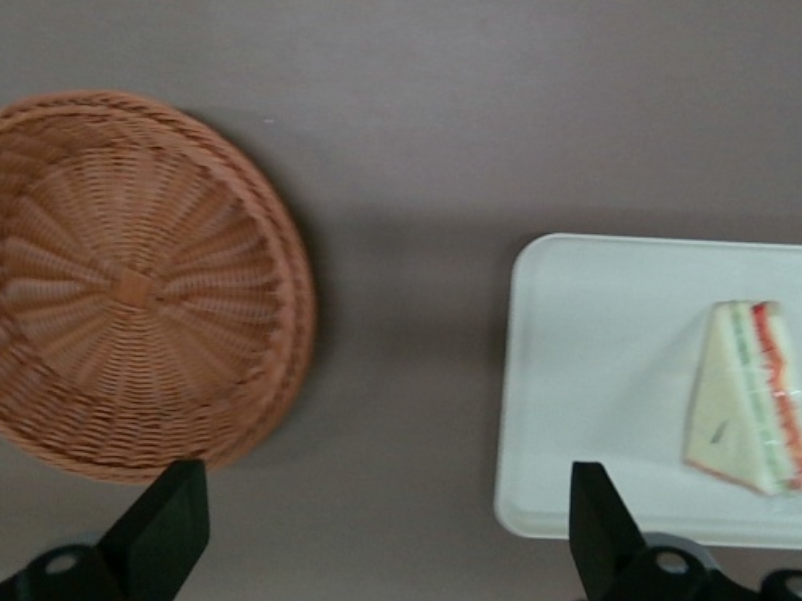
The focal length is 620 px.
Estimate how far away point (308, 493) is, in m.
0.536
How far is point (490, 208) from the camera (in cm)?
47.5
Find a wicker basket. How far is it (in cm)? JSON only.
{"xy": [121, 295], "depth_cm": 48.3}
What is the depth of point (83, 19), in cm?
44.8
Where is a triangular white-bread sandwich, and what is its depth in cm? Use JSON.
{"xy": [748, 437], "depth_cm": 43.0}
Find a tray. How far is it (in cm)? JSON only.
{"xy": [606, 310], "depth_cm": 49.1}
